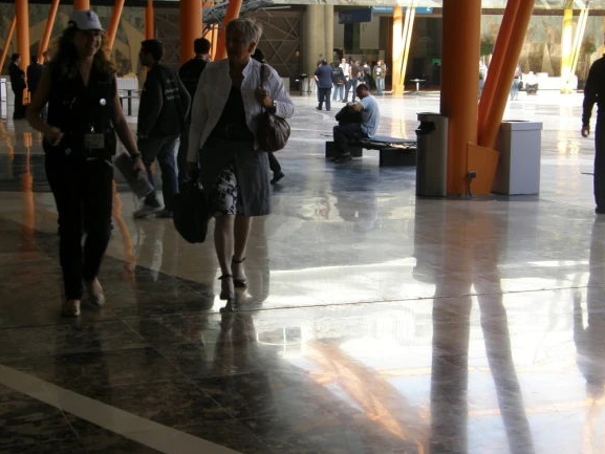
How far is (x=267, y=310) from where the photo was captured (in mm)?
5801

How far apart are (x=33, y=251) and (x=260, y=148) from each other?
2586mm

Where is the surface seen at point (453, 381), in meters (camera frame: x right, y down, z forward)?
(0.69, 0.71, 4.57)

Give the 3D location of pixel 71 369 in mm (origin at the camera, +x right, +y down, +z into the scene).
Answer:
(-1084, 670, 4626)

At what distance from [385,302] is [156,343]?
158 cm

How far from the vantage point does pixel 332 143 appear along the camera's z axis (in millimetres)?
15251

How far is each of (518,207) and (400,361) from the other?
5735mm

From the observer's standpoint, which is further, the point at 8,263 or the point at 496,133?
the point at 496,133

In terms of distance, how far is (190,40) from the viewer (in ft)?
51.5

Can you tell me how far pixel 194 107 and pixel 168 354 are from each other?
67.1 inches

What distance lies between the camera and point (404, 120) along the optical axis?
25.5m

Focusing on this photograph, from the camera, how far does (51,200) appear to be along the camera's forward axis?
33.8ft

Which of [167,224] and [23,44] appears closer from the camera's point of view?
[167,224]

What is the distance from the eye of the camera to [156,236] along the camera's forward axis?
27.4ft

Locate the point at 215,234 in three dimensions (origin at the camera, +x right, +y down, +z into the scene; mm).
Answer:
(-535, 45, 6067)

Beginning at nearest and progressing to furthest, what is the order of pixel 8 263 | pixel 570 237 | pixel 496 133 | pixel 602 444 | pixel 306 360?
pixel 602 444, pixel 306 360, pixel 8 263, pixel 570 237, pixel 496 133

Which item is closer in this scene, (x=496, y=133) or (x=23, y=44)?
(x=496, y=133)

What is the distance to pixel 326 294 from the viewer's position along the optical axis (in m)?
6.26

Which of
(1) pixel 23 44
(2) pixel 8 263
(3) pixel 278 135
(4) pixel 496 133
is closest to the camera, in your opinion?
(3) pixel 278 135

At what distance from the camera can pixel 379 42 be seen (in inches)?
2243

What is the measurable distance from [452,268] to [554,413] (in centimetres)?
294

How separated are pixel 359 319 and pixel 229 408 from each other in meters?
1.63

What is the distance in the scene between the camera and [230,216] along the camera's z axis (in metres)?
6.00
